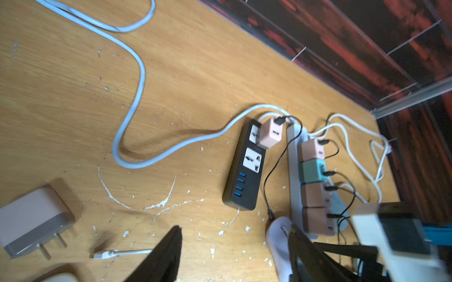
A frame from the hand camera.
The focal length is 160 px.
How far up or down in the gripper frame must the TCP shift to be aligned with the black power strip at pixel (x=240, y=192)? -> Go 0.092 meters down.
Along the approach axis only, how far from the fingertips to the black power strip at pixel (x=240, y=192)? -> The black power strip at pixel (x=240, y=192): 0.130 meters.
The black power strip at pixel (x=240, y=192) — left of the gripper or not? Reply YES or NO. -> NO
